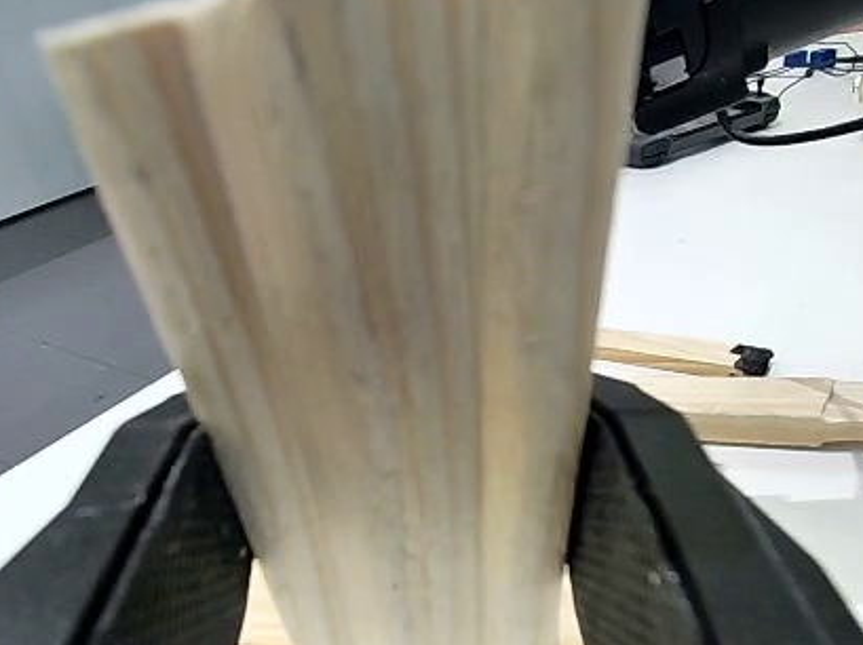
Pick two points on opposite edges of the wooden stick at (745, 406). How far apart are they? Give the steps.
Physical span ≈ 2.9 cm
Edges: (743, 443), (748, 380)
Apparent span = sqrt((748 - 743)^2 + (443 - 380)^2) = 63 px
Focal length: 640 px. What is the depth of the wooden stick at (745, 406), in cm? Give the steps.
Distance = focal length * physical span / apparent span = 640 * 2.9 / 63 = 29.5 cm
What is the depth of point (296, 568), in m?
0.08
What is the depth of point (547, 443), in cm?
7.0
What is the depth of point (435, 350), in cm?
6.3
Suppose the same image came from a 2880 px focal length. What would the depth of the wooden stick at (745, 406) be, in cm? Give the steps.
Distance = focal length * physical span / apparent span = 2880 * 2.9 / 63 = 132.6 cm
